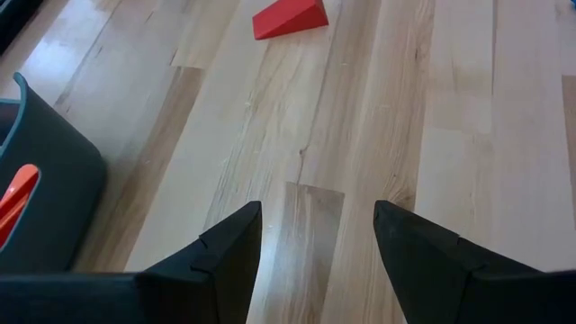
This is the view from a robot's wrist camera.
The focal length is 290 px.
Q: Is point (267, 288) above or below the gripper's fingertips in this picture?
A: below
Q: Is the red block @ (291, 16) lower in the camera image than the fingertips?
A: no
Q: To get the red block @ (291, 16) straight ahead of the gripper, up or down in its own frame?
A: up
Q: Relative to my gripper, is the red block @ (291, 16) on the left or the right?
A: left
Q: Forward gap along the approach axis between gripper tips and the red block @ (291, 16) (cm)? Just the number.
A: 17
